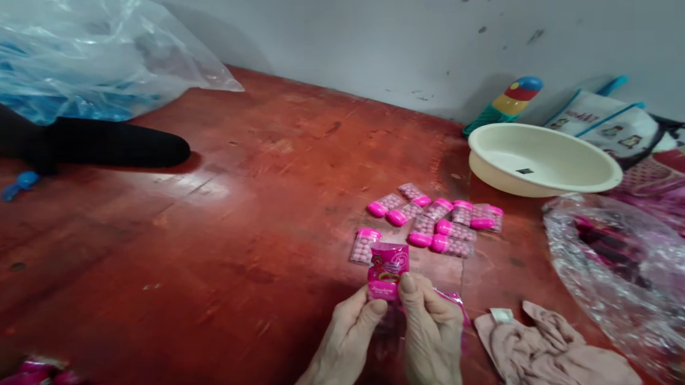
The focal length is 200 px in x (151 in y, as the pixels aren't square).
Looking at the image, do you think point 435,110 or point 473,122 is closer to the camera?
point 473,122

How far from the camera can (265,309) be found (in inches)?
10.16

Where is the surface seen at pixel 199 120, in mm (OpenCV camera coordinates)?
(-356, -241, 532)

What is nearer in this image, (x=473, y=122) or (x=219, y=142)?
(x=219, y=142)

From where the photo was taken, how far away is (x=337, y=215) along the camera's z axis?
36.1 centimetres

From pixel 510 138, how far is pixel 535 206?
22.7 cm

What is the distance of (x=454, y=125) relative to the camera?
0.646 metres

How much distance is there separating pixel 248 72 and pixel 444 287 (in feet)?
3.481

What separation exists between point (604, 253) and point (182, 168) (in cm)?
81.6

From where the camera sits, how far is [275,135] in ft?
1.682

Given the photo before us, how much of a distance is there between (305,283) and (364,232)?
0.436 feet

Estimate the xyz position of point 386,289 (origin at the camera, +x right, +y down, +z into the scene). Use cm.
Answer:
(4.4, 12.7, 18.8)

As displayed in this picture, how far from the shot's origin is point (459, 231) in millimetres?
347

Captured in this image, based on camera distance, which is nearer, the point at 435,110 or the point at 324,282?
the point at 324,282

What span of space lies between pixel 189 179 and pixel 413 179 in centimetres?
45.2

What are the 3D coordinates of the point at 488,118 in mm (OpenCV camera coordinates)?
(404, -271, 514)

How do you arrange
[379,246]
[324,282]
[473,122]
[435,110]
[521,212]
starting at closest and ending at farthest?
[379,246]
[324,282]
[521,212]
[473,122]
[435,110]

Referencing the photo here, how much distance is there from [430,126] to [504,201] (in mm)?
381

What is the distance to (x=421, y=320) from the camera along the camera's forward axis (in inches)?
6.49

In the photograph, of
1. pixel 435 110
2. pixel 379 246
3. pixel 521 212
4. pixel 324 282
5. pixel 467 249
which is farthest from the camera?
pixel 435 110

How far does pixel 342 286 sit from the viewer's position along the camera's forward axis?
28.0 cm

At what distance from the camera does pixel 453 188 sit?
1.419ft

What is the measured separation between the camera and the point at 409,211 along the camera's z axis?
36.9cm
